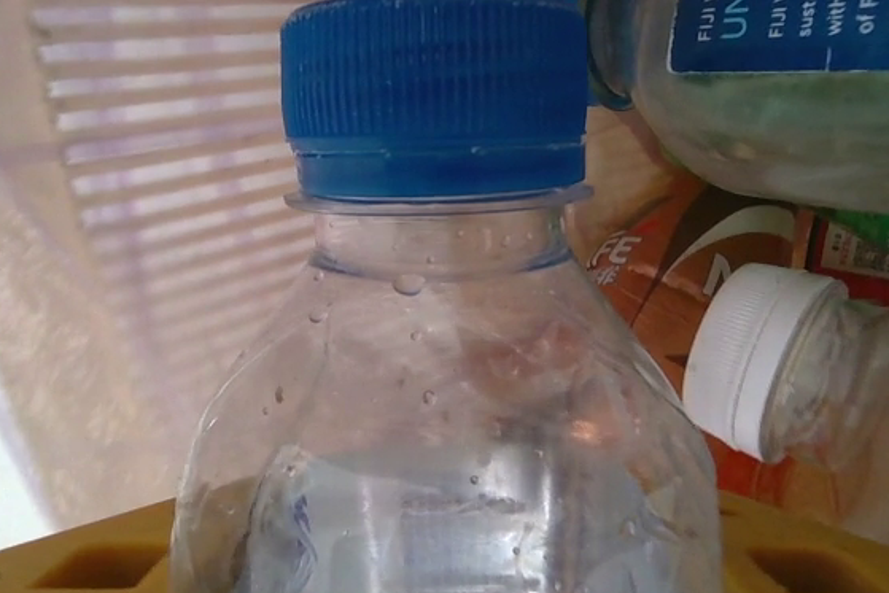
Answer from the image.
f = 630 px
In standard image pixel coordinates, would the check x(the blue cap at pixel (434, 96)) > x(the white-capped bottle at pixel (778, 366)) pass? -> no
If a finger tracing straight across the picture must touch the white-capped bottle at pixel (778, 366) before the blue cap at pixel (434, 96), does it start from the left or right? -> right
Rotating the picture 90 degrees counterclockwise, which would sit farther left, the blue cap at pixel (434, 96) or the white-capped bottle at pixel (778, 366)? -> the blue cap
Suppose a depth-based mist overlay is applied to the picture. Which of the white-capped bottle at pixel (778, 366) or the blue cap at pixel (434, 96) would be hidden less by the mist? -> the blue cap
